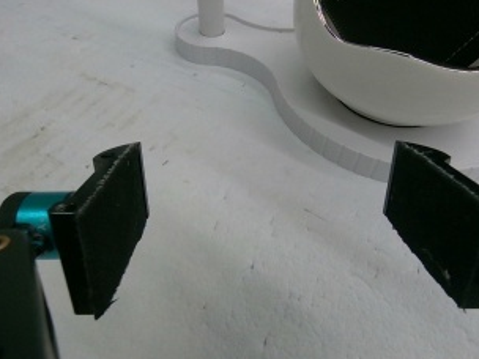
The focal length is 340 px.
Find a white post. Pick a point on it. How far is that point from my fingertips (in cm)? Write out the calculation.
Where the fingertips would meet: at (266, 202), depth ~ 11.2 cm
White post: at (208, 13), depth ~ 25.2 cm
Ahead = object depth - fingertip depth = 25.2 - 11.2 = 14.0 cm
Right of the fingertips ~ -3.1 cm
Down from the fingertips ~ -13.1 cm
Distance = sqrt(ahead**2 + right**2 + down**2) = sqrt(14.0**2 + (-3.1)**2 + (-13.1)**2) = 19.4 cm
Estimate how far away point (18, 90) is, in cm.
24.0
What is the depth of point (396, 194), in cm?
10.5
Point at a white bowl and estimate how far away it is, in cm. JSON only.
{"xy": [410, 92], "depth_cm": 15.4}
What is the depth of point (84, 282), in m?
0.07
